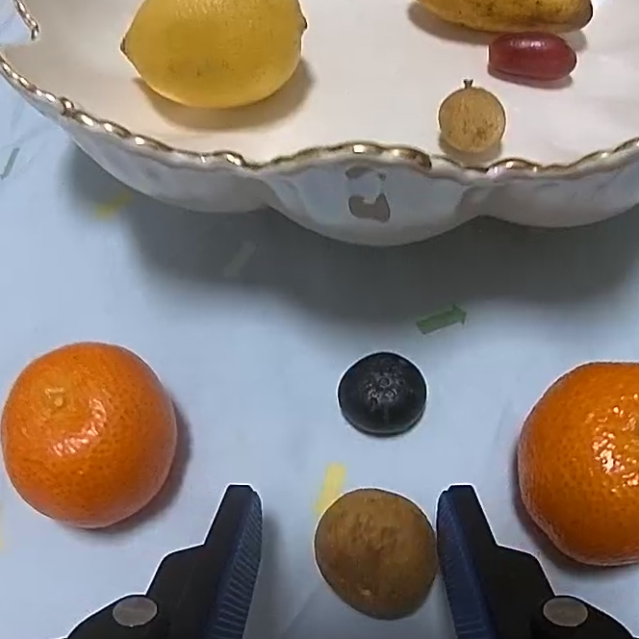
| the small brown round fruit located at (373, 546) ↔ the blueberry located at (384, 385) distance (cm) | 4.3 |
| the blueberry located at (384, 385) depth from viewpoint (cm) | 14.5 |
| the small brown round fruit located at (373, 546) depth (cm) | 11.5 |
| the small brown round fruit located at (373, 546) aperture needed (cm) | 2.7 |
| width of the blueberry located at (384, 385) in scene (cm) | 2.2 |
